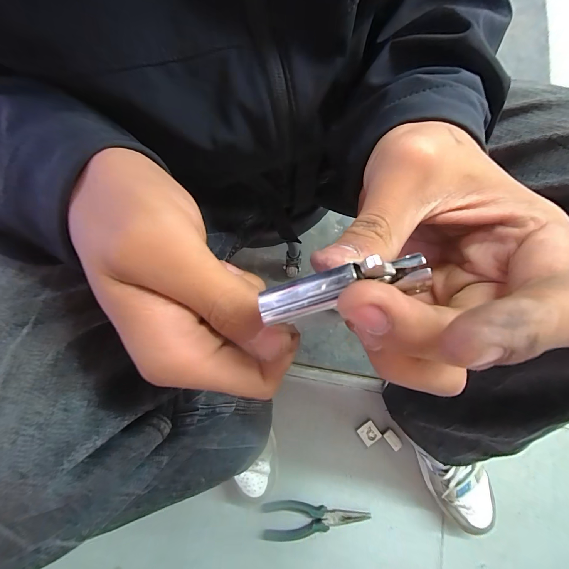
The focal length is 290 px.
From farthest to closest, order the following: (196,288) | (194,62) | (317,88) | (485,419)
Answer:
1. (485,419)
2. (317,88)
3. (194,62)
4. (196,288)

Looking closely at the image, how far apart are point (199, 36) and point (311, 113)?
0.077m

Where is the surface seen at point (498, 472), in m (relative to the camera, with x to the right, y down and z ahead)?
(0.424, 0.371, 0.573)

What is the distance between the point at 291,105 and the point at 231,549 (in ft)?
2.300

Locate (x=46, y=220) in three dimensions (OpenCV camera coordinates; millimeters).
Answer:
(-95, -26, 116)

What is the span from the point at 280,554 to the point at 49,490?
61.4cm

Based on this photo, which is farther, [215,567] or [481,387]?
[215,567]

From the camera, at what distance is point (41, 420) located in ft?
0.355

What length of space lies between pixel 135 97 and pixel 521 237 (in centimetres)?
19.8

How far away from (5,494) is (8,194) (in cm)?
10.7

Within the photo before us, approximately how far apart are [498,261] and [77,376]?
17.2cm

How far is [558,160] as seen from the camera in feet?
0.622

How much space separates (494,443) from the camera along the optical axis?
0.352 m

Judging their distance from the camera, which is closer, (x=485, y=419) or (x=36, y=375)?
(x=36, y=375)

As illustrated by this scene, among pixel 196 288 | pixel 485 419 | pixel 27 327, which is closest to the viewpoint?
pixel 196 288

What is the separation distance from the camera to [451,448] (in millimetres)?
415

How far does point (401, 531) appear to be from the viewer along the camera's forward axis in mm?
550

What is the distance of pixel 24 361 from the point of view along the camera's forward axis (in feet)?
0.361

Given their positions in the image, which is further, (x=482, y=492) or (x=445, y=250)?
(x=482, y=492)

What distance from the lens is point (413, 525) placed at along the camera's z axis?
551 millimetres

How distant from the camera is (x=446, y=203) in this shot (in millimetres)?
113

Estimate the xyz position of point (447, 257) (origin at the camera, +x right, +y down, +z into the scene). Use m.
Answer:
(0.071, -0.012, 0.127)

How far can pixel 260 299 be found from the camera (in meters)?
0.092
